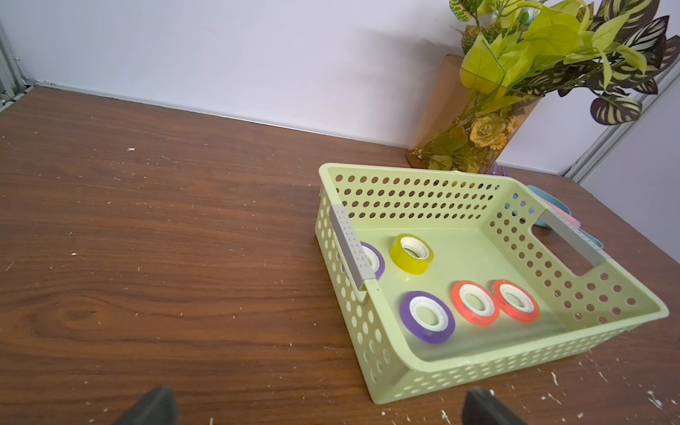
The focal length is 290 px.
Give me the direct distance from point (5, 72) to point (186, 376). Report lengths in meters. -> 0.531 m
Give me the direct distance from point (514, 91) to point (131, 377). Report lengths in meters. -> 0.543 m
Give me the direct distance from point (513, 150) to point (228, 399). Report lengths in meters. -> 0.799 m
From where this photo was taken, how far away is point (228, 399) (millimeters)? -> 193 mm
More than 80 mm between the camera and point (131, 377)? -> Yes
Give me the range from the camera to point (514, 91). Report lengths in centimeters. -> 44.2 cm
